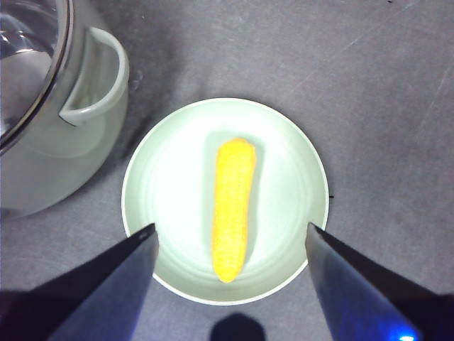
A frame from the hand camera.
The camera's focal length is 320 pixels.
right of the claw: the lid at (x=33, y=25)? no
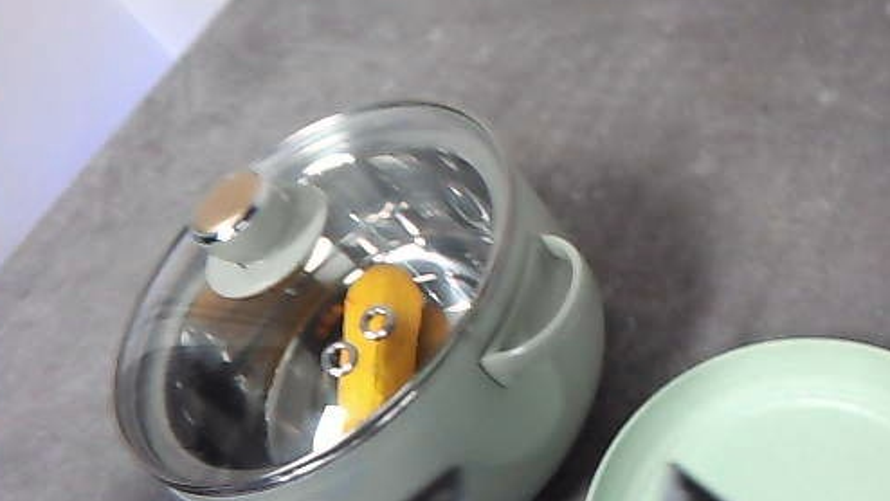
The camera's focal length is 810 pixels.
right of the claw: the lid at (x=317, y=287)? no
